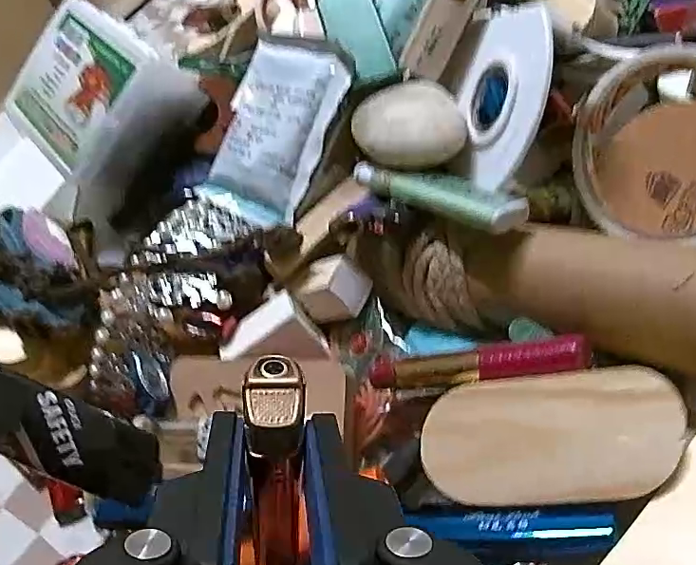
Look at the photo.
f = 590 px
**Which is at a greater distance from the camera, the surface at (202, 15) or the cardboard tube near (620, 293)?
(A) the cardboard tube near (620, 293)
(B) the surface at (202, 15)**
B

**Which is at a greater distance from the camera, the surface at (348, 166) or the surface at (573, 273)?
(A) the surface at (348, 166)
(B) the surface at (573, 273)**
A

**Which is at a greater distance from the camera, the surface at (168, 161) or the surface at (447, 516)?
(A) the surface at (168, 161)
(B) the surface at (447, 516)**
A

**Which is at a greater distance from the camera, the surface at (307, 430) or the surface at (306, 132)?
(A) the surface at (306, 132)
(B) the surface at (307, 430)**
A

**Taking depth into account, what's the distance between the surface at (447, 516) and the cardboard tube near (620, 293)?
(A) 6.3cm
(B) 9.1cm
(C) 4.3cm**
B

